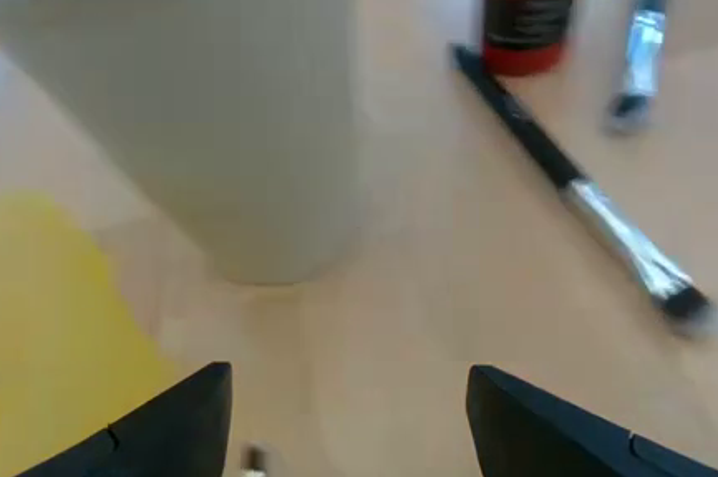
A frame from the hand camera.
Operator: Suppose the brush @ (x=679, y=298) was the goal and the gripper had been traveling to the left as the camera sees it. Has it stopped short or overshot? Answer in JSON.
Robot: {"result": "overshot"}
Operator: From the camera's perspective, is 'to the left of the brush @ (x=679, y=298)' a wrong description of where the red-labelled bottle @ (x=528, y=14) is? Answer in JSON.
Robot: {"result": "no"}
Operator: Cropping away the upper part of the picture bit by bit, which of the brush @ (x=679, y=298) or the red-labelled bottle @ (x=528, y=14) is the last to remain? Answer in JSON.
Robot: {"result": "the brush"}
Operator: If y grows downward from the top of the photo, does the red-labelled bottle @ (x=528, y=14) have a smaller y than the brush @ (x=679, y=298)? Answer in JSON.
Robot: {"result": "yes"}
